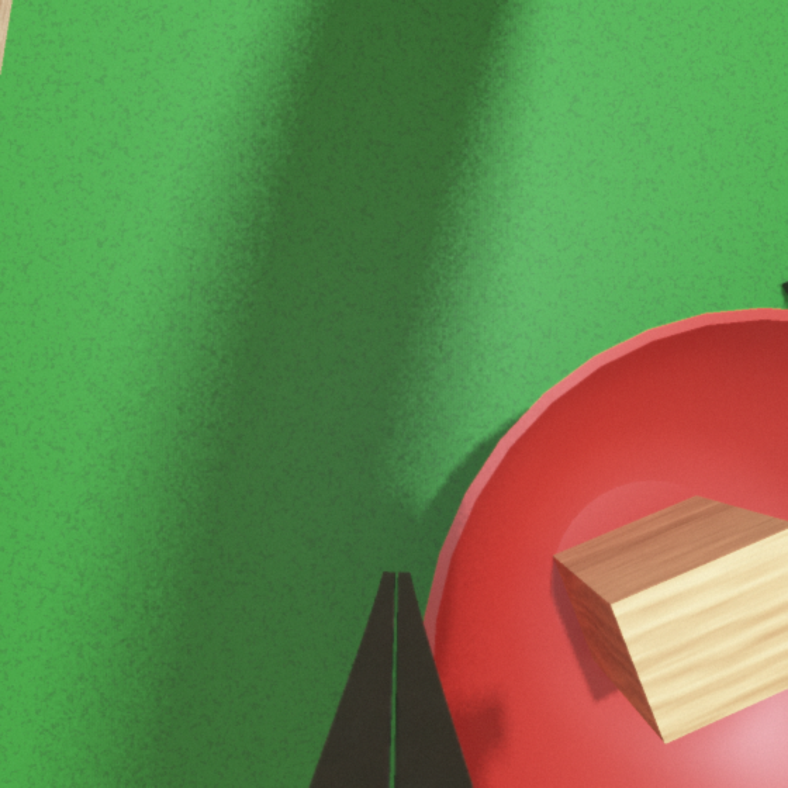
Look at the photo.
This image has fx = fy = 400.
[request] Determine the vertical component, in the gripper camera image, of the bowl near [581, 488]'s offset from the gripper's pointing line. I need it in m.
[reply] 0.016m up.
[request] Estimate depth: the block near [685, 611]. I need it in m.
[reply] 0.111m.
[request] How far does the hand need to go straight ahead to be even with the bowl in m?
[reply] 0.041m.
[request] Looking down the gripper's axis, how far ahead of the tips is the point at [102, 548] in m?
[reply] 0.034m.
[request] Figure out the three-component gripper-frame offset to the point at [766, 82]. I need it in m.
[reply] 0.148m to the right, 0.175m up, 0.059m forward.
